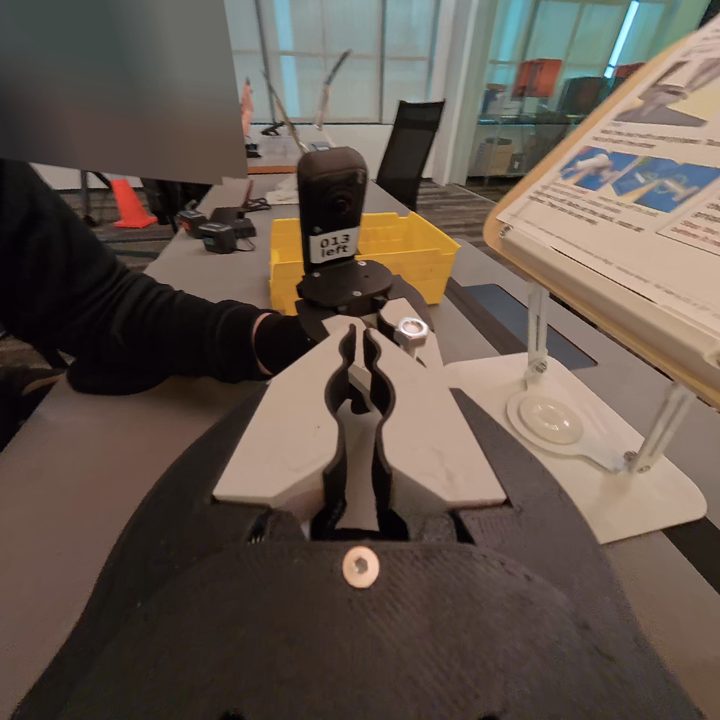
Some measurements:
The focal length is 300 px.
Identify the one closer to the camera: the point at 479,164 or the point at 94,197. point at 94,197
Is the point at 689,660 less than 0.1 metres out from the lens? no
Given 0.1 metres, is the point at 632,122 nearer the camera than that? no
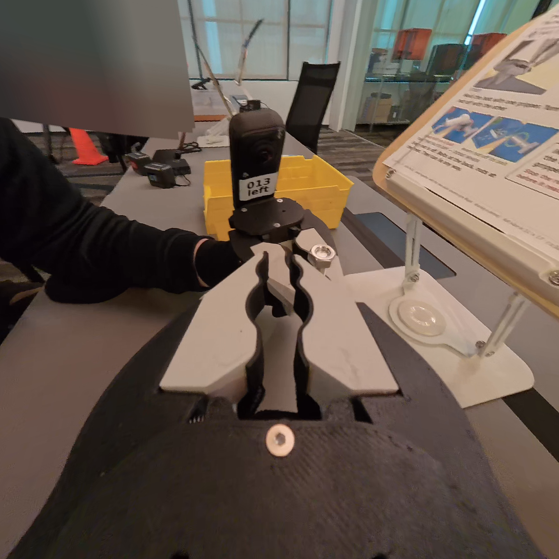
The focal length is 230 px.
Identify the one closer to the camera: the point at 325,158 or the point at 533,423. point at 533,423
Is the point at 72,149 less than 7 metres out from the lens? yes
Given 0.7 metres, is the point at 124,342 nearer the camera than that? yes
